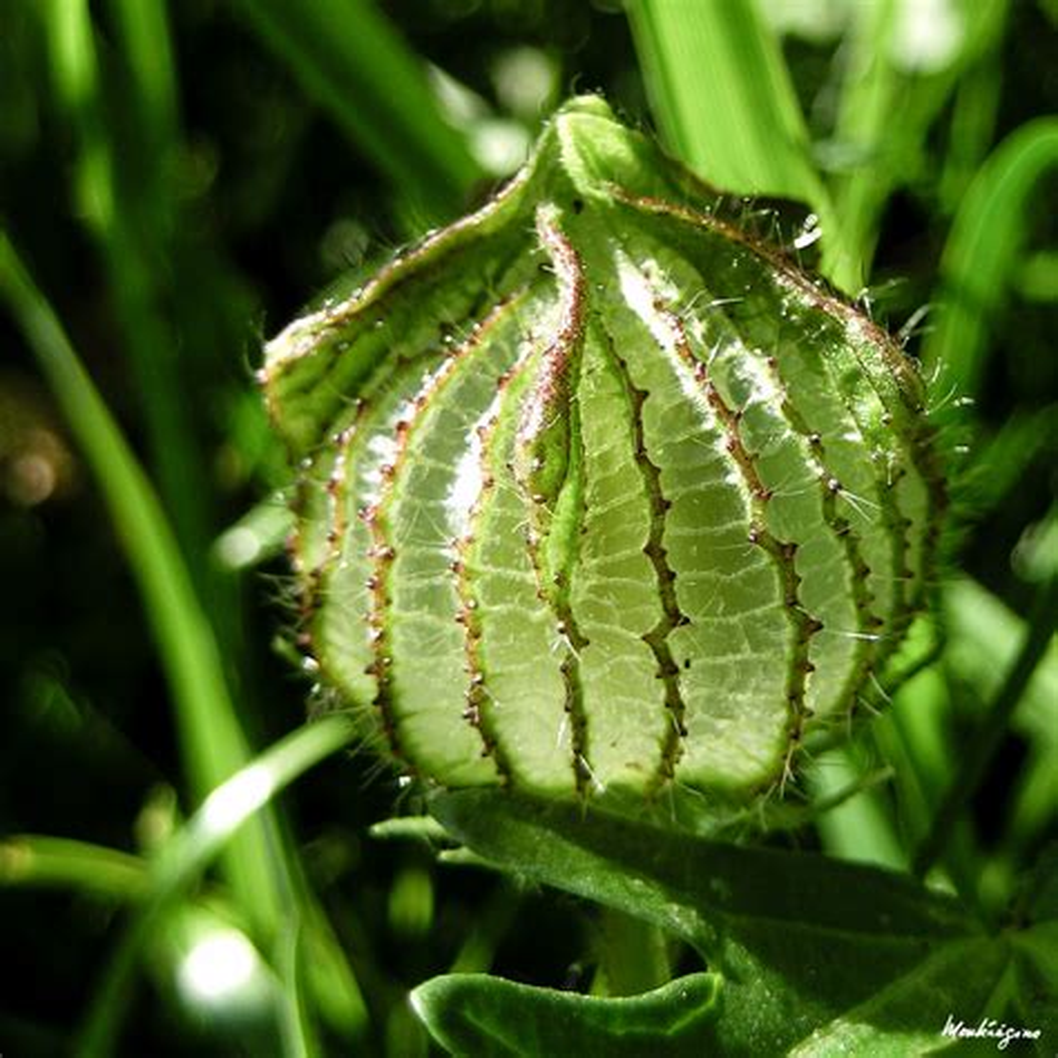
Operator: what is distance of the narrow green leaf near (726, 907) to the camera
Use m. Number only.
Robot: 0.077
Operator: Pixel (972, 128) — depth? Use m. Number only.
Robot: 0.112
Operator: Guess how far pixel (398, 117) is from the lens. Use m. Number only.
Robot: 0.105
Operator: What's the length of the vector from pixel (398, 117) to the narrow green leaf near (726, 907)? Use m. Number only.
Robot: 0.041
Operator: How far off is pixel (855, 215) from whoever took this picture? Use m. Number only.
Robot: 0.102
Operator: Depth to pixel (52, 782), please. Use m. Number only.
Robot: 0.115
